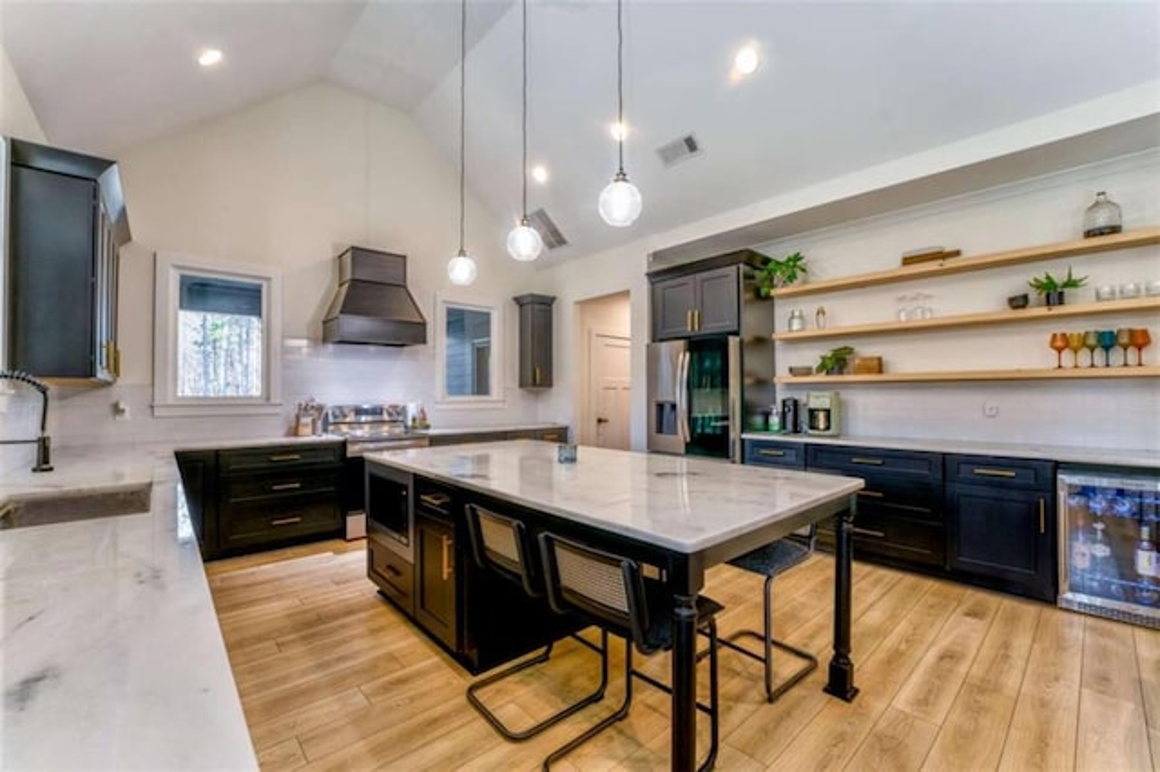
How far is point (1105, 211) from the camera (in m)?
3.244
